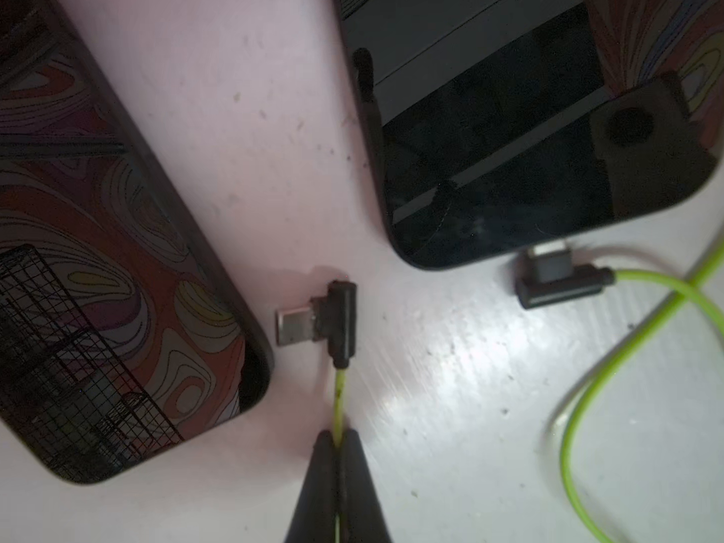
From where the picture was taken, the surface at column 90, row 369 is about 79 millimetres away.
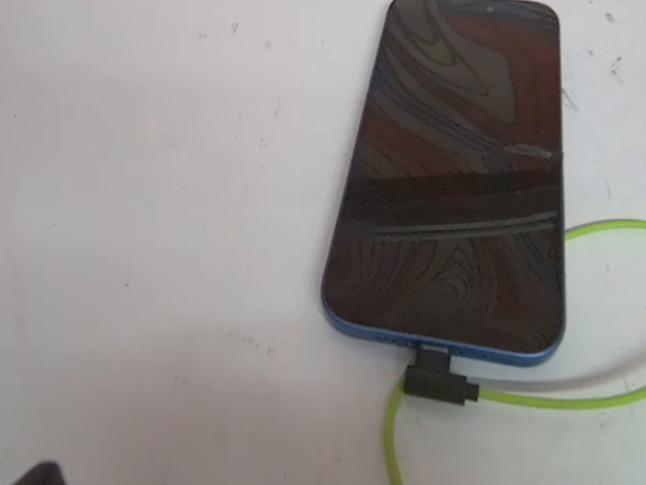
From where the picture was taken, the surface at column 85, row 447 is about 171 millimetres away.
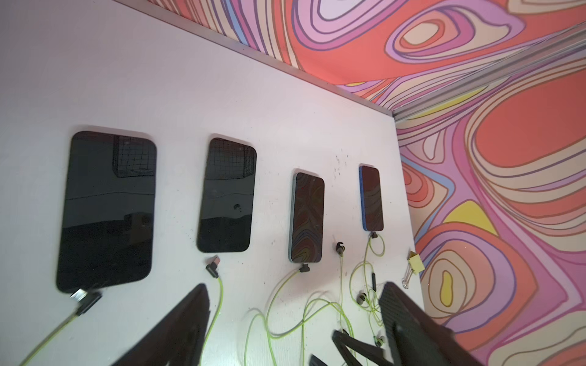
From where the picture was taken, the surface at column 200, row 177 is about 277 millimetres away.
